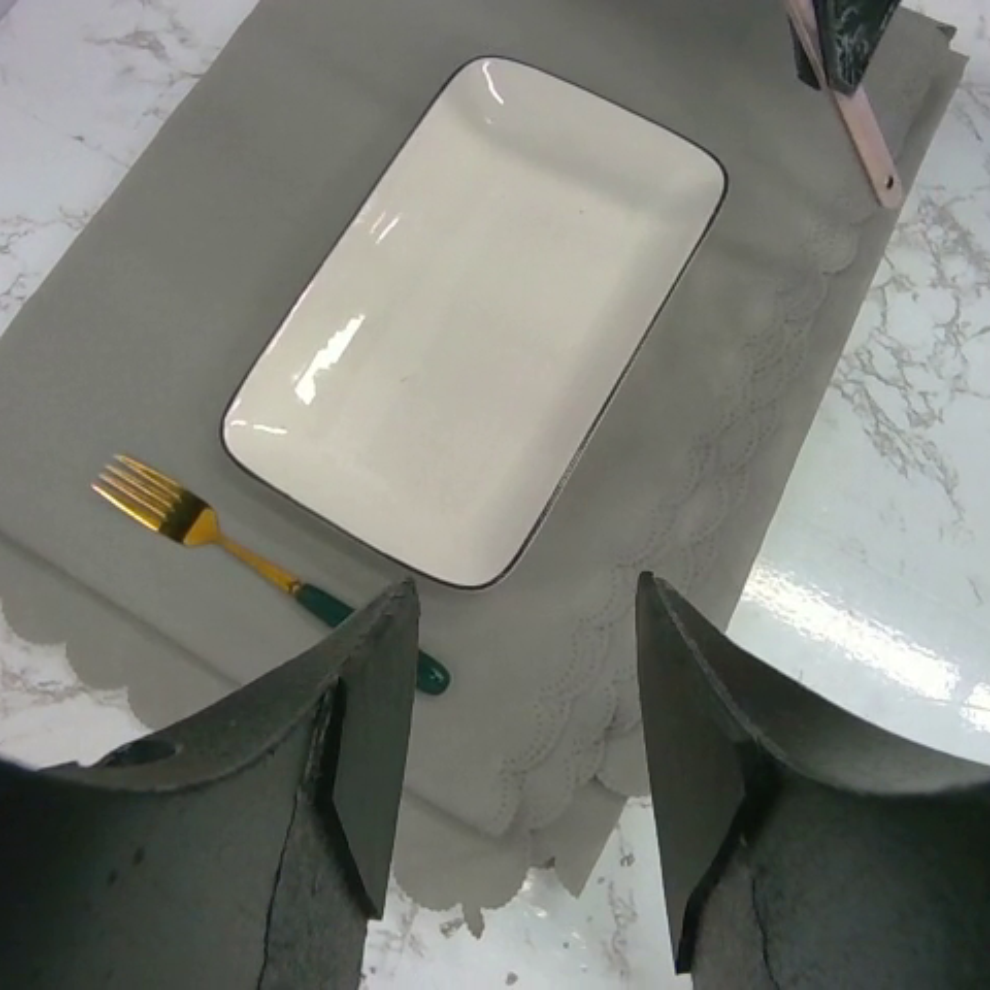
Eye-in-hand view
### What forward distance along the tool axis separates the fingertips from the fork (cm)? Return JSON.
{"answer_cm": 16.9}

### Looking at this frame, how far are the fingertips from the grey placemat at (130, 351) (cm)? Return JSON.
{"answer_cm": 34.3}

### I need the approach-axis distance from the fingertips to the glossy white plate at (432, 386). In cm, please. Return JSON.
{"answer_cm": 21.1}

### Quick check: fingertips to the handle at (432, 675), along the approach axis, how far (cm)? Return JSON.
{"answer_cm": 9.0}

